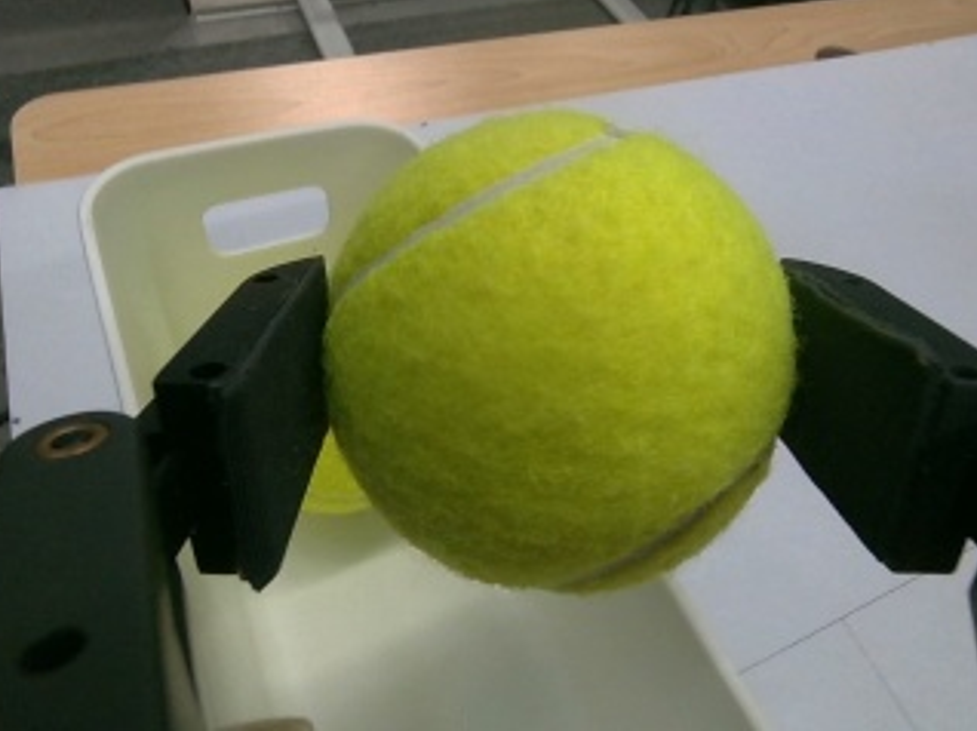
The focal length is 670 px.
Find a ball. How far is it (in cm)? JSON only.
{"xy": [563, 348], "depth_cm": 7.8}
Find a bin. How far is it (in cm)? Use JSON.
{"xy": [145, 225], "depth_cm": 20.3}
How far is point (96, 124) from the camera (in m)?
0.364
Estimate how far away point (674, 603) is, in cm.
13.9
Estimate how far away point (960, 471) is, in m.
0.079
